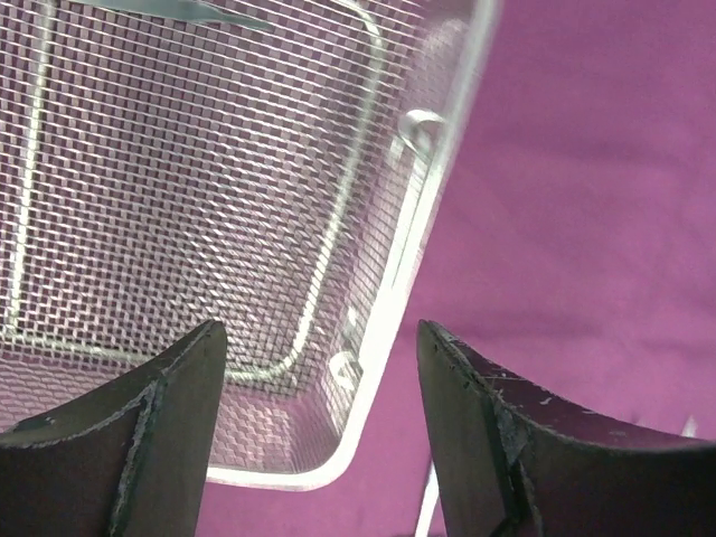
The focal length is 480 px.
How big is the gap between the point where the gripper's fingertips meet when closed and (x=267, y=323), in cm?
13.7

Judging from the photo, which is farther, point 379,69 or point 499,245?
point 499,245

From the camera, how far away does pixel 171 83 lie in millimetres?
232

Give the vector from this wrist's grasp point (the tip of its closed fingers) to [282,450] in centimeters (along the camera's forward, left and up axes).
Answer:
(9.6, 2.7, -7.4)

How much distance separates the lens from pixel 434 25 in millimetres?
247

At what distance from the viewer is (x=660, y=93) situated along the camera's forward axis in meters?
0.292

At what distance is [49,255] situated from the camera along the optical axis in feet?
0.793

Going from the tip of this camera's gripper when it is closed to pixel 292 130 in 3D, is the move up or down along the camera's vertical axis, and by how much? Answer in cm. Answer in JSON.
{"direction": "up", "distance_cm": 9.2}

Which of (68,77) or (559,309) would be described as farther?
(559,309)

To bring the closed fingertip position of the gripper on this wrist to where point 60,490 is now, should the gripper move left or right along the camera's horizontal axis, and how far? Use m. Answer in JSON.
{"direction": "left", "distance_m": 0.023}

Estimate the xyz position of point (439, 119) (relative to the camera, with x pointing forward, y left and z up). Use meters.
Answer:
(0.202, -0.033, 0.061)

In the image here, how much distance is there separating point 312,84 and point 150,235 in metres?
0.116

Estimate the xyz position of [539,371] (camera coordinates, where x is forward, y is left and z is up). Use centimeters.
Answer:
(33.2, -12.0, -6.9)

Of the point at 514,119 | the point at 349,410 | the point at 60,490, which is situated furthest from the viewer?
the point at 514,119

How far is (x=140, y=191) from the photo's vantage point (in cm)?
24.3

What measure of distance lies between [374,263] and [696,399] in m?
0.291

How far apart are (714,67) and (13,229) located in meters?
0.400

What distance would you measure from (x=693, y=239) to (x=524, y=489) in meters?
0.322

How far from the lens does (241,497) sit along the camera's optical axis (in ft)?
1.010

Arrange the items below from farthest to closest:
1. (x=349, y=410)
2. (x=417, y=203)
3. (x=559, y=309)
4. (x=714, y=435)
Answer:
(x=714, y=435) > (x=559, y=309) > (x=349, y=410) > (x=417, y=203)

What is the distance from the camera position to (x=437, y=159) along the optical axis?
0.204 meters

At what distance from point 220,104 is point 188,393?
0.580ft

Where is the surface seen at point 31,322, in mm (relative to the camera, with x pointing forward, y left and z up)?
(250, 179, -30)

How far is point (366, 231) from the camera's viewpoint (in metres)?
0.270

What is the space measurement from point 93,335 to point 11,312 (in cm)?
4.3

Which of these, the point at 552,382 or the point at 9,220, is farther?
the point at 552,382

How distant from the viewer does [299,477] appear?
23.1 centimetres
